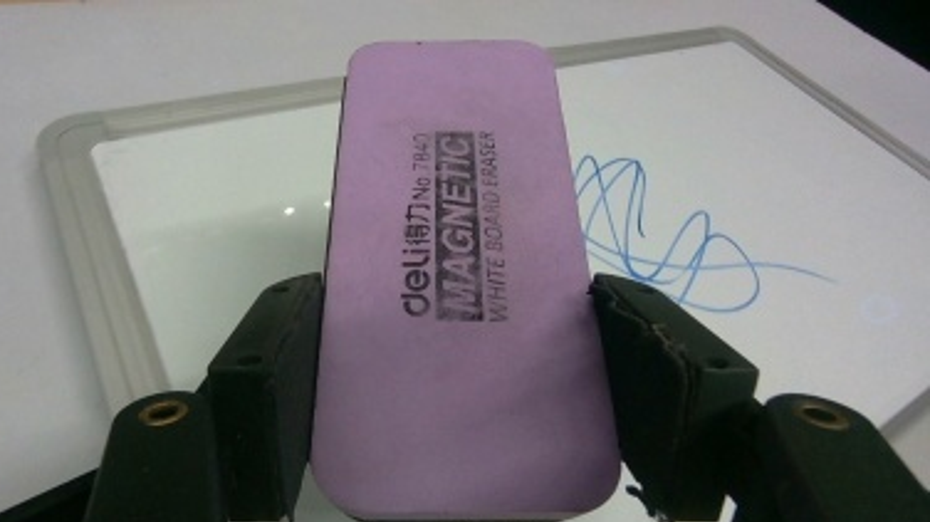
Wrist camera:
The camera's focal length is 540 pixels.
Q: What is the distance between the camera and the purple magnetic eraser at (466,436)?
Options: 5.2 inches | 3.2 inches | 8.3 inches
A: 3.2 inches
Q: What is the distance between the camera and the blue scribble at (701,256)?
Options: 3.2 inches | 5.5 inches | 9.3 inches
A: 9.3 inches
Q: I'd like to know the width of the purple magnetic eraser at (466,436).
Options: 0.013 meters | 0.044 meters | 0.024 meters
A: 0.044 meters
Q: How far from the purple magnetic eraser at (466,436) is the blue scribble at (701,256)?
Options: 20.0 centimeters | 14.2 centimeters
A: 20.0 centimeters
